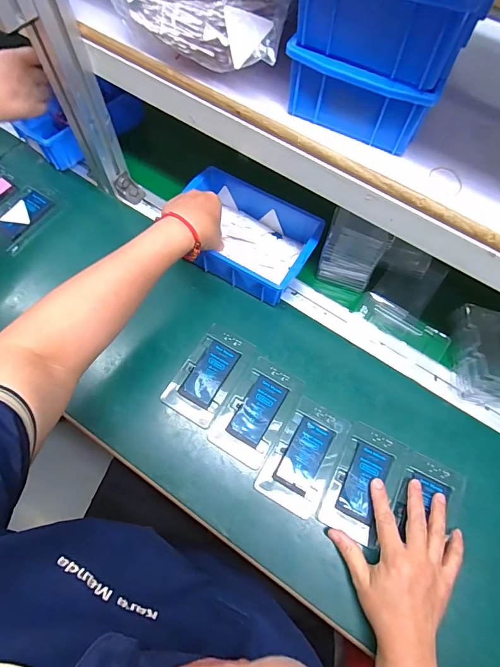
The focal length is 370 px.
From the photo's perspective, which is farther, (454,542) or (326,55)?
(454,542)

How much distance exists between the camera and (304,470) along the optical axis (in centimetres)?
45.7

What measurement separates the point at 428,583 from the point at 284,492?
17.0cm

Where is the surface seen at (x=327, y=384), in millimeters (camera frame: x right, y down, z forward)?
(103, 68, 499)

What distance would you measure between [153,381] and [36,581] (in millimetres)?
295

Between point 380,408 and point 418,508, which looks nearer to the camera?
point 418,508

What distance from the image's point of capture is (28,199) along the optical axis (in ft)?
1.96

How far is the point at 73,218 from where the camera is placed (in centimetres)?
61.6

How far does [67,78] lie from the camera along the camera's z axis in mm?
444

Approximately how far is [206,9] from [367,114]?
0.17m

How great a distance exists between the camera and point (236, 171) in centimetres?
75.1

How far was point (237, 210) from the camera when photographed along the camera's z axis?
0.59 metres

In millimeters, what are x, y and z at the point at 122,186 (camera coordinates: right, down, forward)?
(-204, -236, 598)

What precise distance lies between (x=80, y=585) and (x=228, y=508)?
224 millimetres

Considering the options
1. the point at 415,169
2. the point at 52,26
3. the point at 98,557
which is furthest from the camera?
the point at 52,26

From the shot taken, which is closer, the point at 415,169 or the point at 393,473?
the point at 415,169

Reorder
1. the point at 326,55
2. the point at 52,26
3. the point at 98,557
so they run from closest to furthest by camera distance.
the point at 98,557, the point at 326,55, the point at 52,26

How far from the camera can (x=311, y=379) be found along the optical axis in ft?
1.64

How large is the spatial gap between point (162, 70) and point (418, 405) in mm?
500

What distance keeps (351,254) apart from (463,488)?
1.074 feet

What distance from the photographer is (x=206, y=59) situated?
358 mm

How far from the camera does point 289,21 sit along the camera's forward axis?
1.046 ft

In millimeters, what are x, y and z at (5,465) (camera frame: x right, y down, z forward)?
(-172, 93, 264)
